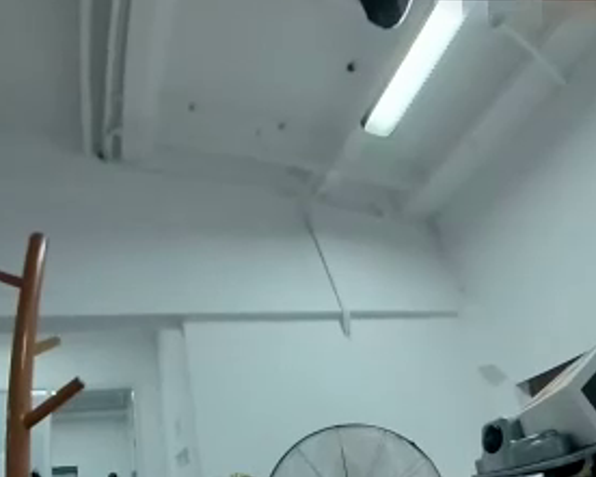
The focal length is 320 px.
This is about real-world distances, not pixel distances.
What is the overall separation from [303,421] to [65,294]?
1461 mm

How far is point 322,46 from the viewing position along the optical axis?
211.8 cm

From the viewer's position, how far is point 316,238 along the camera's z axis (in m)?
2.476

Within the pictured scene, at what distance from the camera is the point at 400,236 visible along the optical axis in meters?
2.995

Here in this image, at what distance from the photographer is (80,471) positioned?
3.137m

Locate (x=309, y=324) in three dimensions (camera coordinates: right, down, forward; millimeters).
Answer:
(84, 529, 1996)

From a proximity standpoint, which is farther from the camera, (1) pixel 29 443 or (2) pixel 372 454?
(2) pixel 372 454

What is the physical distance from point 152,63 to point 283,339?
181.8 centimetres

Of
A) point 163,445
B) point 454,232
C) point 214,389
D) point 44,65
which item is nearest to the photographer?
point 214,389

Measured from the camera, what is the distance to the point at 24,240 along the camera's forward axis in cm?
149.9

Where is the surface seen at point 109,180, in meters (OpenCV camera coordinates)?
(-1.257, -0.454, 2.033)

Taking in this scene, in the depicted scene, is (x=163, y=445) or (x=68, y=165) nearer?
(x=68, y=165)

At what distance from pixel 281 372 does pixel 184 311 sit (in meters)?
0.641

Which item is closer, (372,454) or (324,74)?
(372,454)

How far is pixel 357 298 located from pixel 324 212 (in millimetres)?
794

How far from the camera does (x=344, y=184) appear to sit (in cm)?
288.6

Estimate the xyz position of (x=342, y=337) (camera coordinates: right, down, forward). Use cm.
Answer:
(29.7, 62.2, 204.4)

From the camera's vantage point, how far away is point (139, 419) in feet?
8.690

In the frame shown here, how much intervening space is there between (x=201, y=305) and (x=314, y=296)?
0.745 meters

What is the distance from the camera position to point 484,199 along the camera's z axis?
285.2 cm

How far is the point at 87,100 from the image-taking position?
178.7 centimetres

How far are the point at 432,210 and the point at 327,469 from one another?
8.855 feet

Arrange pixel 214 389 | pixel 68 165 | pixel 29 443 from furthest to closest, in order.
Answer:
1. pixel 68 165
2. pixel 214 389
3. pixel 29 443
